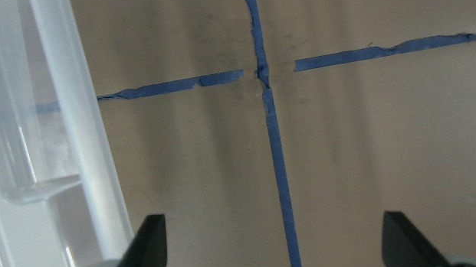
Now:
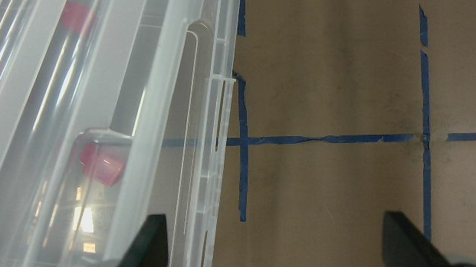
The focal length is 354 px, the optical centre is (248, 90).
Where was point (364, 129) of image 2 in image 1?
[171, 73]
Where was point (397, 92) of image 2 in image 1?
[209, 11]
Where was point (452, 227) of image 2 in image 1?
[320, 192]
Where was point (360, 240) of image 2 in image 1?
[192, 223]
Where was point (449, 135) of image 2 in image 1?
[297, 62]
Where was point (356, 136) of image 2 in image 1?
[160, 85]
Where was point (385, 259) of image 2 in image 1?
on the gripper
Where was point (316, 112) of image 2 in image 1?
[100, 60]
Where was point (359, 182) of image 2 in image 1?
[177, 147]
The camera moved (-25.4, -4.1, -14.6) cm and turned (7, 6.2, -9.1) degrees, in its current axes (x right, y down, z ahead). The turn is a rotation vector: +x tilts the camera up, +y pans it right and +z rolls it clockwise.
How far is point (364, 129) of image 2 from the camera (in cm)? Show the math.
In image 1: (171, 73)
Lens distortion: small
With the camera's turn undone = (171, 73) rotated by (-7, -6.2, 9.1) degrees = (130, 101)
Disparity in x = 130 - 364 = -234 px
Pixels from centre = 130 - 248 = -118 px
Depth = (focal length × move right - pixels from centre × move ahead) / disparity = (354 × (-25.4) - (-118) × (-14.6)) / (-234) = (-8991.6 - 1722.8) / (-234) = -10714.4 / (-234) = 45.8 cm
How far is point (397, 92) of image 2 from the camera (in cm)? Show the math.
In image 1: (209, 11)
Lens distortion: small
With the camera's turn undone = (209, 11) rotated by (-7, -6.2, 9.1) degrees = (181, 46)
Disparity in x = 181 - 397 = -216 px
Pixels from centre = 181 - 248 = -67 px
Depth = (focal length × move right - pixels from centre × move ahead) / disparity = (354 × (-25.4) - (-67) × (-14.6)) / (-216) = (-8991.6 - 978.2) / (-216) = -9969.8 / (-216) = 46.2 cm
